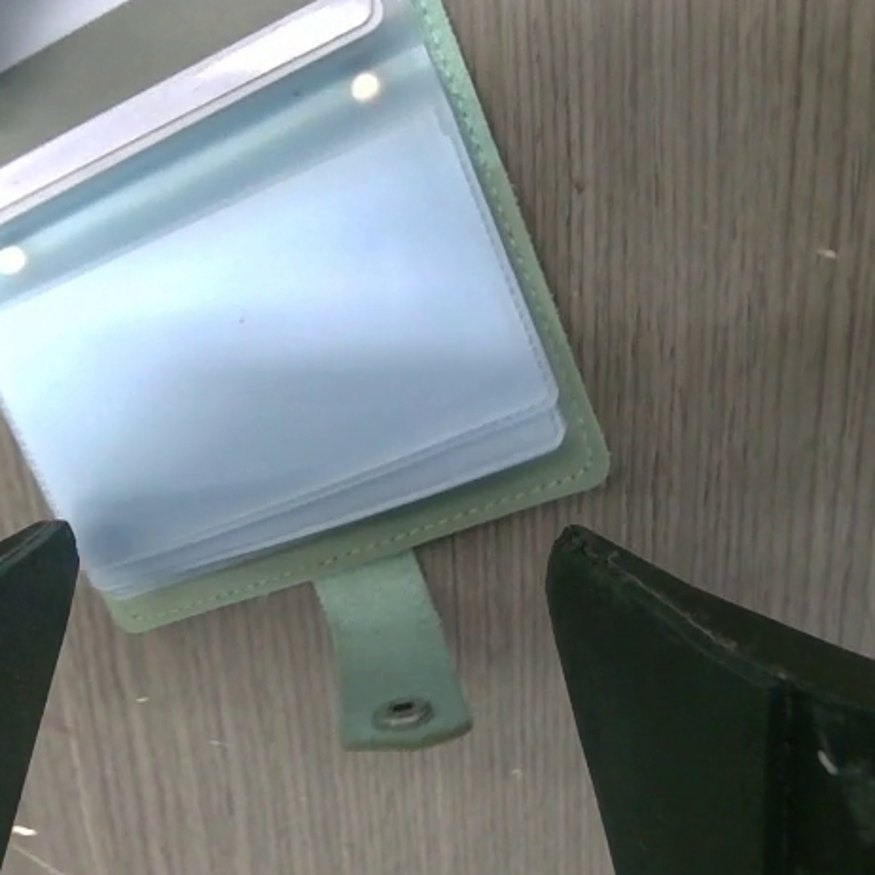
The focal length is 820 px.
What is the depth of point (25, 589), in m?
0.127
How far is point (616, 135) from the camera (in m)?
0.137
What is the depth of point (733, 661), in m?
0.084
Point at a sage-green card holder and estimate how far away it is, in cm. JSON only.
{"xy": [243, 271], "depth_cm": 14.1}
